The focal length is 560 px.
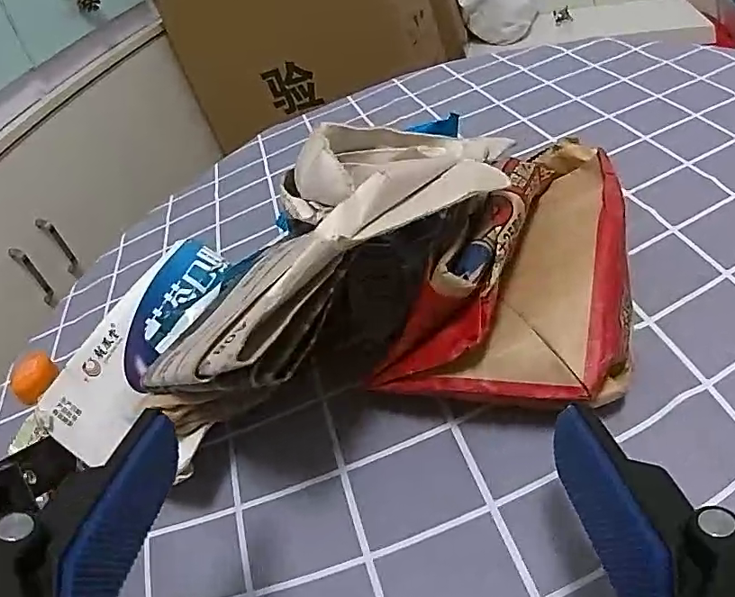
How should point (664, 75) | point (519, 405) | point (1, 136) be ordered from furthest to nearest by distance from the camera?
point (1, 136) → point (664, 75) → point (519, 405)

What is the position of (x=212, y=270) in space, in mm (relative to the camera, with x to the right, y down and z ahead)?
(-71, -12, 247)

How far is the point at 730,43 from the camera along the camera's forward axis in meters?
1.085

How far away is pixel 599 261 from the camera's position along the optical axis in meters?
0.159

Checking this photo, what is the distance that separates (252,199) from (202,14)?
0.785m

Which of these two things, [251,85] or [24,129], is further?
[251,85]

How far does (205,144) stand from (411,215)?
1.087 meters

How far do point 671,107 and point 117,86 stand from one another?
0.925m

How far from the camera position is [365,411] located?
0.191m

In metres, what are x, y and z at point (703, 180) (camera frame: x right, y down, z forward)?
(0.153, -0.051, 0.215)

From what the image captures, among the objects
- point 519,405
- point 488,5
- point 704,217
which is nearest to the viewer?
point 519,405

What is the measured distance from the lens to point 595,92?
0.995 feet

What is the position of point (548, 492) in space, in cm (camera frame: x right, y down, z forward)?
(5.1, 5.6, 14.6)

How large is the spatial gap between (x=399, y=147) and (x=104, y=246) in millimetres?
802

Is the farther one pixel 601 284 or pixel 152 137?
pixel 152 137

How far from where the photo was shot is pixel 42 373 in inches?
10.38

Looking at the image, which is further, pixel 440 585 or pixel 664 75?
pixel 664 75

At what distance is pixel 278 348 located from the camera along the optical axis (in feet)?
0.450

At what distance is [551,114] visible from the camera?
0.300 metres

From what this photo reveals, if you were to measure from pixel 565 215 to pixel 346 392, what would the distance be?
0.324 ft

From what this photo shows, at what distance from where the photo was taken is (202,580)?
0.520 ft

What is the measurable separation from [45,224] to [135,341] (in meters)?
0.670

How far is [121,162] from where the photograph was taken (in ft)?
2.955
